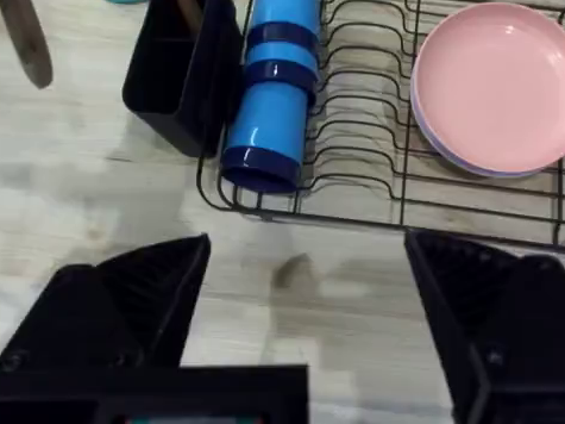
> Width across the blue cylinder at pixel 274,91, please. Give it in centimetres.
6.9 centimetres
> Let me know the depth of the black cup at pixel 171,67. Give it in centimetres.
40.8 centimetres
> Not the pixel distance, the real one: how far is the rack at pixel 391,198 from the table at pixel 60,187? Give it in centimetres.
36.1 centimetres
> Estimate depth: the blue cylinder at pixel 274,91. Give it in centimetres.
40.0 centimetres
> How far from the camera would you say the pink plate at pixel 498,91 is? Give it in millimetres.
450 millimetres
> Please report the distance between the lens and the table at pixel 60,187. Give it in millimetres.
475 millimetres
